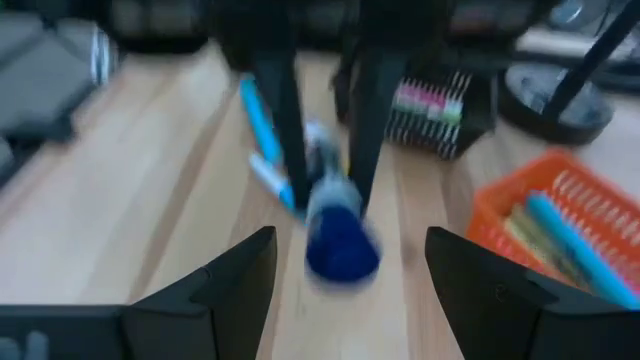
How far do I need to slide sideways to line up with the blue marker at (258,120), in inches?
left: 2.9 inches
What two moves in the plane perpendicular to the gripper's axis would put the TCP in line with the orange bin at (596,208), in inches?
right: 8.1 inches; down: 2.1 inches
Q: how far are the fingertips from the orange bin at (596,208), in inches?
9.9 inches
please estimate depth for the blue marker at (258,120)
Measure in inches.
12.6 inches
